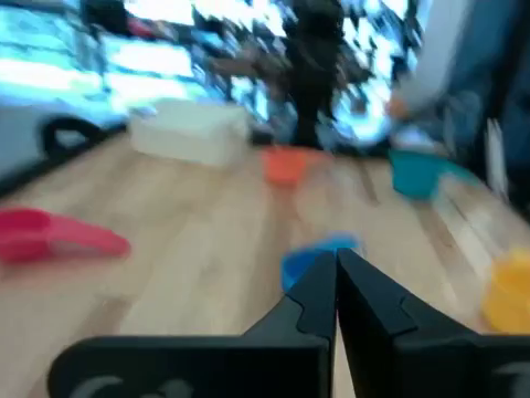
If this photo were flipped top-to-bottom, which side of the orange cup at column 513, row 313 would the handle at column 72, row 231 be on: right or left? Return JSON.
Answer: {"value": "left"}
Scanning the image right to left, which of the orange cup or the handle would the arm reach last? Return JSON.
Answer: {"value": "the handle"}
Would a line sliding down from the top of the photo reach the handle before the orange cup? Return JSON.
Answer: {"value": "yes"}
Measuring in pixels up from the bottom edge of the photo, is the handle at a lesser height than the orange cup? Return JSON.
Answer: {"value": "no"}
